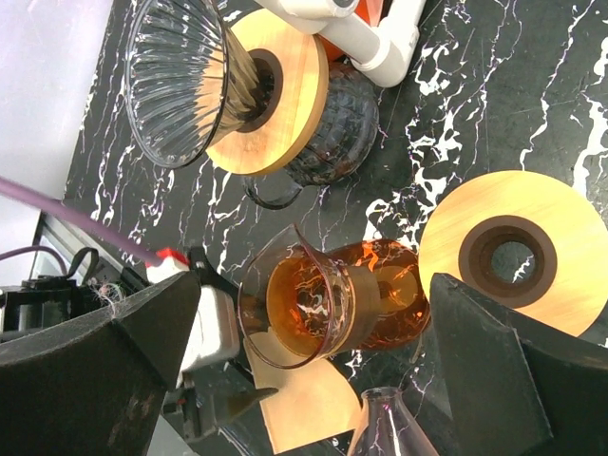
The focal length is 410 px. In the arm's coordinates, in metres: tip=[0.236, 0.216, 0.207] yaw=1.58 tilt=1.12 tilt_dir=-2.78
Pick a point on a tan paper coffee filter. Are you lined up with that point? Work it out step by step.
Tan paper coffee filter: pixel (313, 408)
Where the gripper would land, going straight down: (470, 282)
Gap right in the picture ≈ -0.148 m
Gap up in the picture ≈ -0.113 m
Picture right, in the arm's axes = (cos(yaw), sin(yaw)) = (cos(1.58), sin(1.58)) = (-0.009, 1.000)
Picture up, in the arm's axes = (-sin(yaw), cos(yaw)) = (-1.000, -0.009)
Move = gap right * picture right + gap up * picture up = -0.148 * (-0.009, 1.000) + (-0.113) * (-1.000, -0.009) = (0.114, -0.147) m
New position = tip + move = (0.236, 0.216) + (0.114, -0.147) = (0.350, 0.069) m
Length of the move = sqrt(0.114^2 + (-0.147)^2) = 0.186 m
Lined up (within 0.02 m)? 0.186 >= 0.02, so no
